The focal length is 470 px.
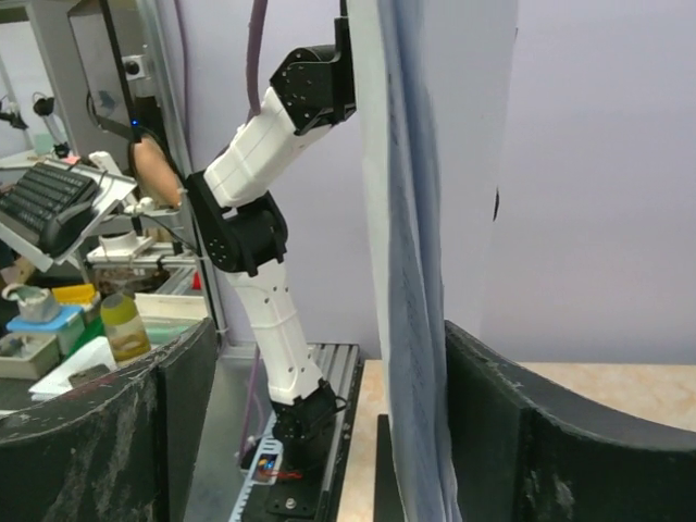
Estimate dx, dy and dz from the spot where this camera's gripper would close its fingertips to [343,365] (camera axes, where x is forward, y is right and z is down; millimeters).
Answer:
(789, -3, 188)

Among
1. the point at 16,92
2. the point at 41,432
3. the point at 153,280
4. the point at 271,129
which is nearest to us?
the point at 41,432

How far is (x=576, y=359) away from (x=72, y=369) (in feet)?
3.369

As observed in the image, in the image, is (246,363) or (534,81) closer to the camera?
(534,81)

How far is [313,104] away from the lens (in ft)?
1.337

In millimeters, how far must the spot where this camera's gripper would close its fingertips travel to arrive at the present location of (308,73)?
305

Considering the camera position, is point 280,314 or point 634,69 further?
point 634,69

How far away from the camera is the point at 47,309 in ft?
7.703

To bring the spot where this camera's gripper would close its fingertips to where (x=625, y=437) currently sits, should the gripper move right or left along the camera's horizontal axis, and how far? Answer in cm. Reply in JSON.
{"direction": "right", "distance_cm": 4.4}

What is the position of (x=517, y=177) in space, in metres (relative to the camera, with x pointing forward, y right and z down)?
(0.800, 0.285, -0.140)

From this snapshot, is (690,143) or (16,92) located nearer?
(690,143)

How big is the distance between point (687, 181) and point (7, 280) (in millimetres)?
2940

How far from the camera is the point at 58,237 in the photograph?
697mm

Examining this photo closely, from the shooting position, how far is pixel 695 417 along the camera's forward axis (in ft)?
2.452

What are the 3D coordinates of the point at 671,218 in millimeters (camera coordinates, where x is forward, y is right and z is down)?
(795, 542, -72)

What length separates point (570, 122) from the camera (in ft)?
2.465

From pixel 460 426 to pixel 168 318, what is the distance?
1.067 meters

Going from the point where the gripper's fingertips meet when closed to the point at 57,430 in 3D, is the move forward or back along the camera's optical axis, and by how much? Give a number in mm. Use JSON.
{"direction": "back", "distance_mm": 83}

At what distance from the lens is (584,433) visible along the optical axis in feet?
0.216

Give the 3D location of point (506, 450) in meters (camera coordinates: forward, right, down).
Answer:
(0.090, 0.030, 0.036)

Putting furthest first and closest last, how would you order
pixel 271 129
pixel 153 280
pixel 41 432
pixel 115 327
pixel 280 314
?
pixel 153 280 > pixel 115 327 > pixel 280 314 > pixel 271 129 > pixel 41 432

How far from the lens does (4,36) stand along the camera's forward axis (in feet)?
9.324

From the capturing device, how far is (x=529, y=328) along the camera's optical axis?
92.1 cm

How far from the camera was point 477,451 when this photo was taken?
0.107 m

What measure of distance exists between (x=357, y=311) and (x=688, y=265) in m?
0.600

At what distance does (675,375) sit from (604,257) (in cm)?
24.4

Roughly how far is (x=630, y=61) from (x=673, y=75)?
0.224ft
